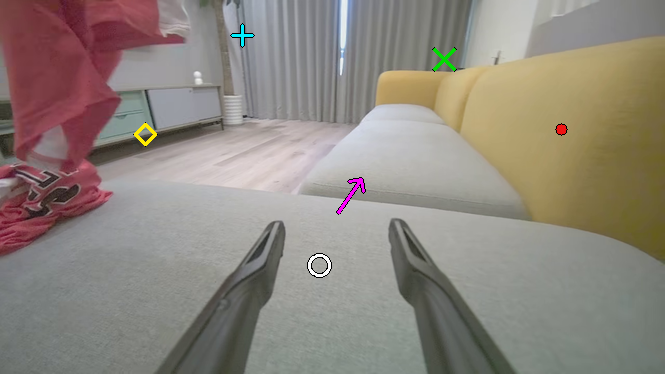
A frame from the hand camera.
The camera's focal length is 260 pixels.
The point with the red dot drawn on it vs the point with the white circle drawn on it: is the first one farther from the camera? Yes
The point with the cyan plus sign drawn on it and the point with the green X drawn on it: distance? I'd say 106.5 inches.
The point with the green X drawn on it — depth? The camera is 121.2 inches from the point with the green X drawn on it.
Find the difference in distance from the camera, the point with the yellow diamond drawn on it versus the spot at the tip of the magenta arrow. About 55.9 inches further away.
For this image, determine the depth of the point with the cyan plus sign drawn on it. Depth: 137.2 inches.
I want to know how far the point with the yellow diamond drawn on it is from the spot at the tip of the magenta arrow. That's roughly 87.0 inches.
